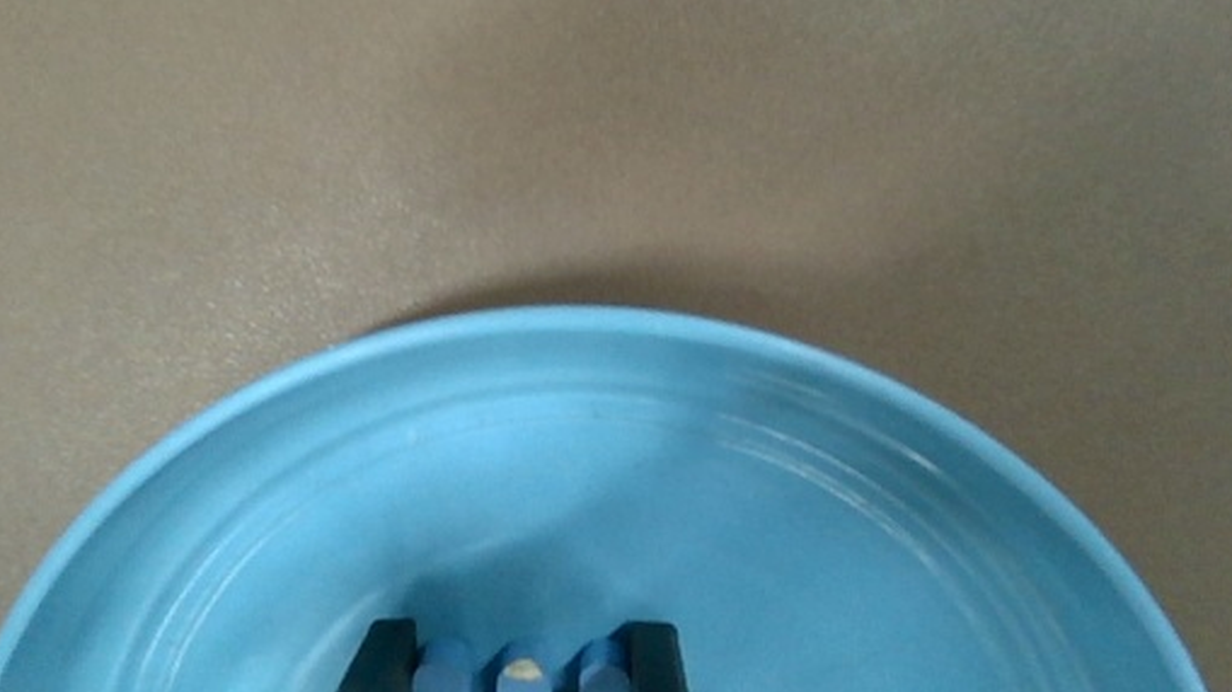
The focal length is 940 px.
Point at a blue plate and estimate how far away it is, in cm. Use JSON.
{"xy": [531, 477], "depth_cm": 15.1}
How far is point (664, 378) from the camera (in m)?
0.139
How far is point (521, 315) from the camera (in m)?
0.126
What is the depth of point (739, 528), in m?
0.152
